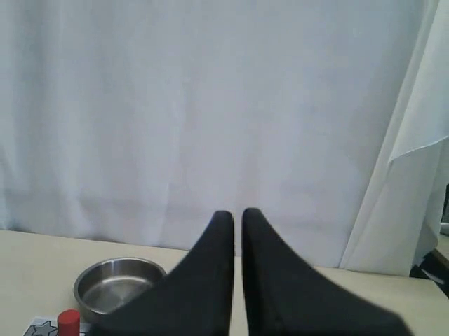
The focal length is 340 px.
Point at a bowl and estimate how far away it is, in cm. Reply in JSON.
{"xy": [83, 288], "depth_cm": 68.9}
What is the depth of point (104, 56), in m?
0.780
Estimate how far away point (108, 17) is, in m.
0.754
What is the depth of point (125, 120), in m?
0.822
